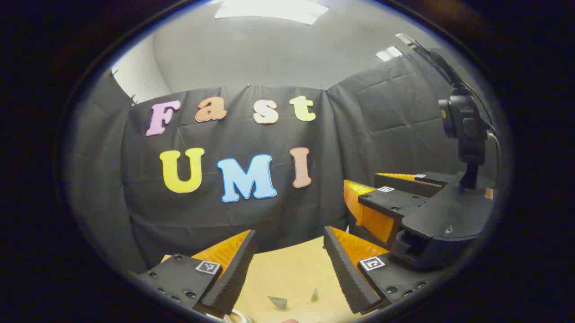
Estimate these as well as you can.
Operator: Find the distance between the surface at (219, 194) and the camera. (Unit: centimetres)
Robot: 47.8
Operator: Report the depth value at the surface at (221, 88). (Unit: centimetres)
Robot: 49.5
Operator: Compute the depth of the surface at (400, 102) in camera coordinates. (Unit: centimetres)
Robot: 35.1
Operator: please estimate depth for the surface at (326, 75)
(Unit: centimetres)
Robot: 62.4
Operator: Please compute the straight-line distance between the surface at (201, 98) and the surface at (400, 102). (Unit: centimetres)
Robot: 79.8
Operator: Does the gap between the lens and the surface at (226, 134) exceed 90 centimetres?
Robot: no
